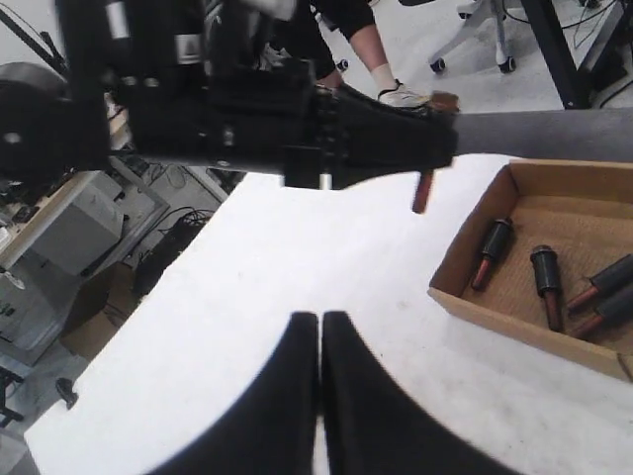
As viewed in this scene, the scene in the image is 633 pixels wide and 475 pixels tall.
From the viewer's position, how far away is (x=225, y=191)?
84.40 inches

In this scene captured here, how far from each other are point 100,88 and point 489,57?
2.02m

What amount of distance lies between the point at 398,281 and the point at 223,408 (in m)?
0.23

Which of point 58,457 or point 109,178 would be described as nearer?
point 58,457

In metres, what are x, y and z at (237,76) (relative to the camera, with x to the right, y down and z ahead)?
(-0.044, -0.076, 0.268)

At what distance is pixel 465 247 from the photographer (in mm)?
437

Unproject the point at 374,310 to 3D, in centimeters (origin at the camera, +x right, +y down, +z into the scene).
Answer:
(5.8, 9.6, 48.9)

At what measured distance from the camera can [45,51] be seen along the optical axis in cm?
189.6

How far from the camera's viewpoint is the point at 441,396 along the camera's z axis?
391 mm

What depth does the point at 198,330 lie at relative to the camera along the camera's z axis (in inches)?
25.63

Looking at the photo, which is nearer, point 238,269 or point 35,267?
point 238,269

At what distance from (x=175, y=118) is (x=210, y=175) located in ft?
6.12

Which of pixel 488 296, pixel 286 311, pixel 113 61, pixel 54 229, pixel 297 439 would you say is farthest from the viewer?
pixel 54 229

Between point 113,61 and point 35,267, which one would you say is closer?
point 113,61

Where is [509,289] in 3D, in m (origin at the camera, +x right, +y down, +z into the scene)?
(0.163, 0.063, 0.413)

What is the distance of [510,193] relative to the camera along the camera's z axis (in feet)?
1.51

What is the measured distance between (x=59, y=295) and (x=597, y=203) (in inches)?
130.16

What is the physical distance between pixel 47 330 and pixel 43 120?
301.5 cm

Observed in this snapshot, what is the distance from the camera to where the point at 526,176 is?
454 mm

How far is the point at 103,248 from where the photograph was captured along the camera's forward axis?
120.52 inches

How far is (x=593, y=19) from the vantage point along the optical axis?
1.69 metres

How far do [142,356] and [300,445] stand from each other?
2.267 feet

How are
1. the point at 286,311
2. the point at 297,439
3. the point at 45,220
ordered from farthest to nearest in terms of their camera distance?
the point at 45,220 → the point at 286,311 → the point at 297,439
